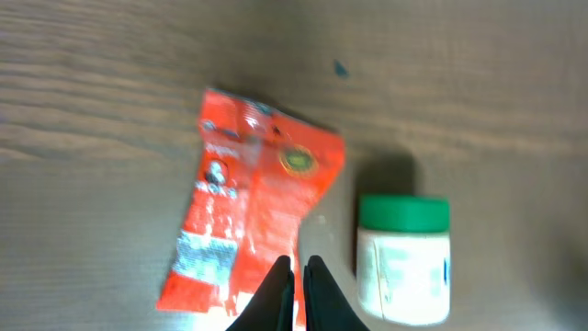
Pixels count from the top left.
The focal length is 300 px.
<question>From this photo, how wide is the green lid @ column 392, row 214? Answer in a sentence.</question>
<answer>To grasp the green lid @ column 392, row 214, the gripper must open about 0.024 meters.</answer>
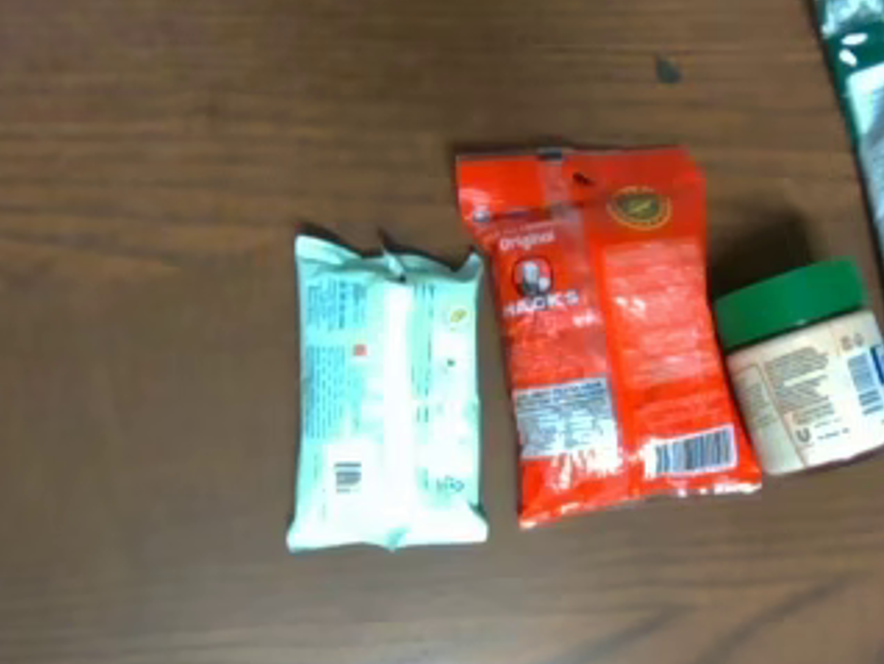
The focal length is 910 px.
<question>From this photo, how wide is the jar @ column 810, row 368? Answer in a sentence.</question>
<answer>To grasp the jar @ column 810, row 368, the gripper must open about 0.063 meters.</answer>
